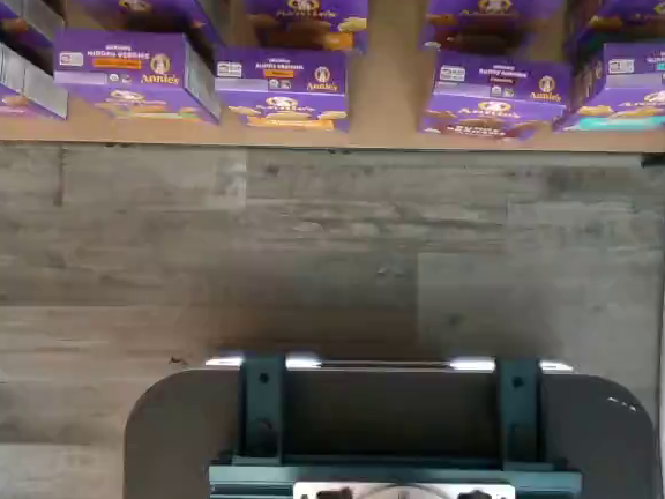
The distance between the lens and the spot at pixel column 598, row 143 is 0.913 metres.
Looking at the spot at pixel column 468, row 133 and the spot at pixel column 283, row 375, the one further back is the spot at pixel column 468, row 133.
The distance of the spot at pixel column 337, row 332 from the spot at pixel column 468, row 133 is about 0.326 metres.
